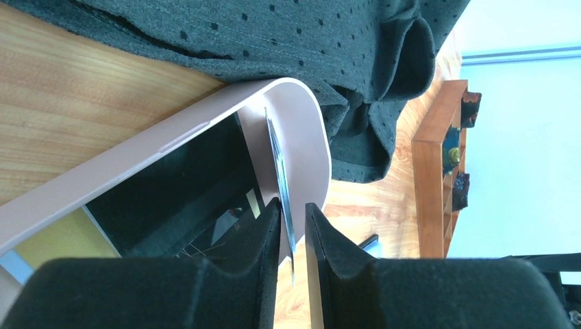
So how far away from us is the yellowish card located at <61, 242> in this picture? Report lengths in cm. 11.3 centimeters.
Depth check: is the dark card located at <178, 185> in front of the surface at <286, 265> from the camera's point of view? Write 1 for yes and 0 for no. 1
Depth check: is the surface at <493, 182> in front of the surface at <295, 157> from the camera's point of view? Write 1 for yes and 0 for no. 0
